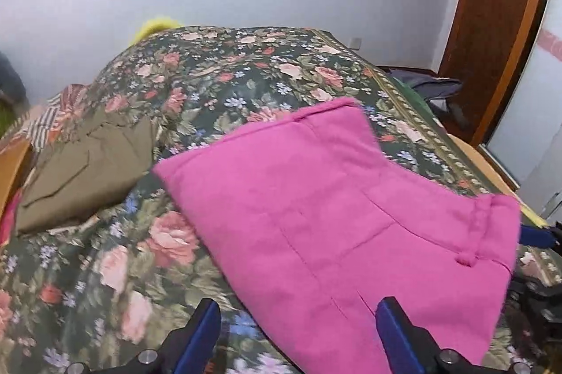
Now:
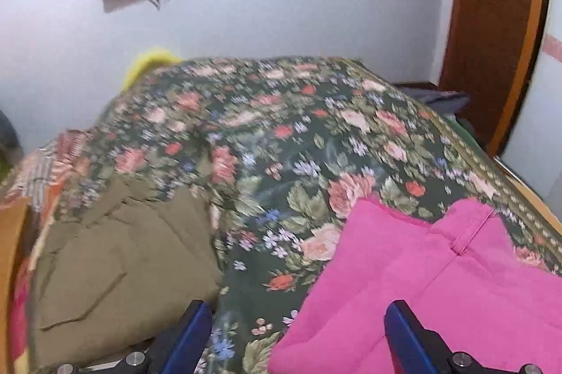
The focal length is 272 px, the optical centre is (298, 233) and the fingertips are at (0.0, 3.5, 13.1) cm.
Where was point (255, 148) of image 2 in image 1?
[201, 88]
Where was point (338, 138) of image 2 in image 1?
[268, 82]
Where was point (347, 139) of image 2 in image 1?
[275, 83]
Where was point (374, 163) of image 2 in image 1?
[293, 100]
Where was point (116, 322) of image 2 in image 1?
[75, 195]
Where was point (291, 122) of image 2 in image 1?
[233, 70]
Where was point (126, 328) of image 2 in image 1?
[81, 197]
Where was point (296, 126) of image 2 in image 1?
[236, 73]
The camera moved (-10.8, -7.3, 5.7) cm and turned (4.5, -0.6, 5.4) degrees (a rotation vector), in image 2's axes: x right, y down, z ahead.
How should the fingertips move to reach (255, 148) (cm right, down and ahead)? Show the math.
Match in image 1: (201, 88)
Lens distortion: too large to triangulate
Estimated depth ≈ 30.2 cm
Right of the camera ≈ -5.0 cm
Down from the camera ≈ -10.0 cm
Offset = (right, down, depth) - fingertips = (-5.0, -10.0, 30.2) - (0.0, 3.5, 13.1) = (-5.0, -13.5, 17.1) cm
Between the fingers? no
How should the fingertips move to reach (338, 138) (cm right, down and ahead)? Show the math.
Match in image 1: (268, 82)
Lens distortion: too large to triangulate
Estimated depth ≈ 31.0 cm
Right of the camera ≈ 4.8 cm
Down from the camera ≈ -11.4 cm
Offset = (right, down, depth) - fingertips = (4.8, -11.4, 31.0) - (0.0, 3.5, 13.1) = (4.8, -14.9, 17.9) cm
Between the fingers? no
